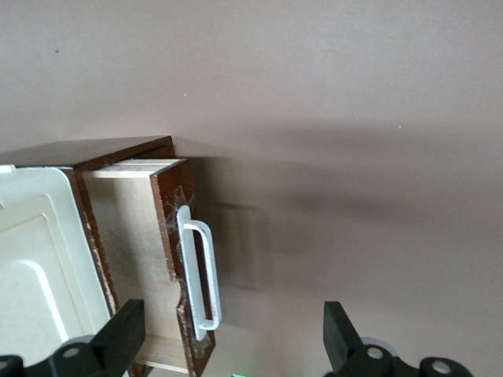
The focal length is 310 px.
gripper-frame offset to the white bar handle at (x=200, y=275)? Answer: 2.4 in to the left, 4.1 in down, 9.7 in forward
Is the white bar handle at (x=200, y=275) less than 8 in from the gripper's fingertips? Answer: nope
